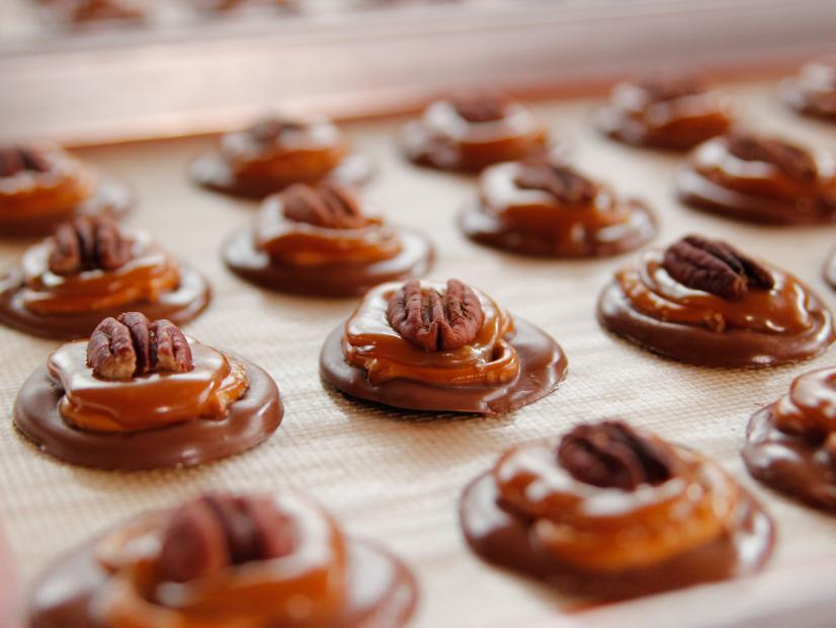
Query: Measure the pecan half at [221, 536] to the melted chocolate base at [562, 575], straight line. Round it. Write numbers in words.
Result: six centimetres
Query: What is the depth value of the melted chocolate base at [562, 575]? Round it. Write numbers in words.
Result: thirty centimetres
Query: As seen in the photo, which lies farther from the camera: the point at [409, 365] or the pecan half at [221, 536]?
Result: the point at [409, 365]
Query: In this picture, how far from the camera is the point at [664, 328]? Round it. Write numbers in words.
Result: thirty-nine centimetres
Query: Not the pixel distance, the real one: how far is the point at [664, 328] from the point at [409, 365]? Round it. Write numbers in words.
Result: six centimetres
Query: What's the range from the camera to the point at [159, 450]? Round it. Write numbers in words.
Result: thirty-four centimetres
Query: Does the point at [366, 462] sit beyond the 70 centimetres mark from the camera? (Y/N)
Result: N
